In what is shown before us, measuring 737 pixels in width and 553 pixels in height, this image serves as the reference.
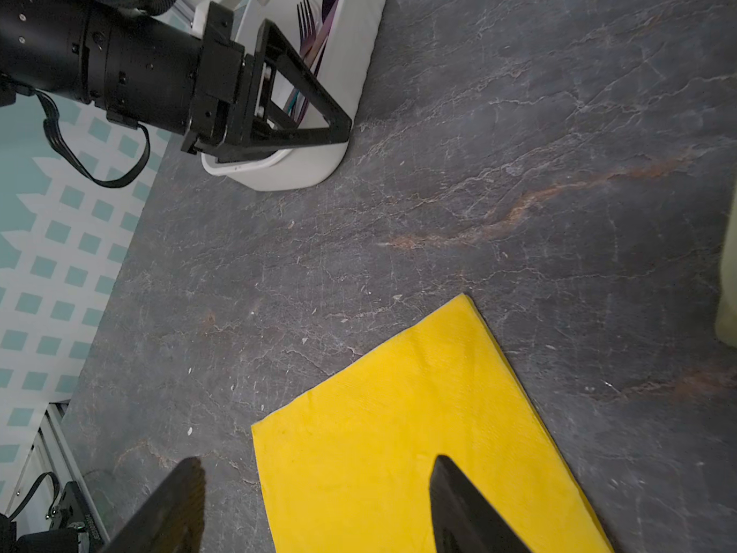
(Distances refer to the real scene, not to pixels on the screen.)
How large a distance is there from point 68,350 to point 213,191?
428 millimetres

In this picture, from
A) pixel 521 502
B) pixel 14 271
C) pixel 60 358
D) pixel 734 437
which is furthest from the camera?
pixel 60 358

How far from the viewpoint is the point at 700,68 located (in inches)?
8.38

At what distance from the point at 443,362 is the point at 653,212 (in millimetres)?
129

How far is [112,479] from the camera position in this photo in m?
0.40

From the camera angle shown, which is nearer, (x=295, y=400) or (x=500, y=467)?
(x=500, y=467)

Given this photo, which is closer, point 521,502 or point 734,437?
point 734,437

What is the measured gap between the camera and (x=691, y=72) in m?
0.21

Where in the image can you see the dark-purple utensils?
(306,41)

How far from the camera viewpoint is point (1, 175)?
0.47 m

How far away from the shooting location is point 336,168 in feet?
1.10

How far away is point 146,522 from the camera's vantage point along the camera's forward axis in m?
0.07

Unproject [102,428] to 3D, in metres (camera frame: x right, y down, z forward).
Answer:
(-0.364, 0.194, 0.442)

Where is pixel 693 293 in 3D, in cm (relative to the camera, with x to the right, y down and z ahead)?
(14.5, 0.7, 18.8)

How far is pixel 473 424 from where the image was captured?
0.708 feet

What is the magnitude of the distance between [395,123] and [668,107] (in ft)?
0.56

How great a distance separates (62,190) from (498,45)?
66.1 cm

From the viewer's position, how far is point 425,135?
0.962ft
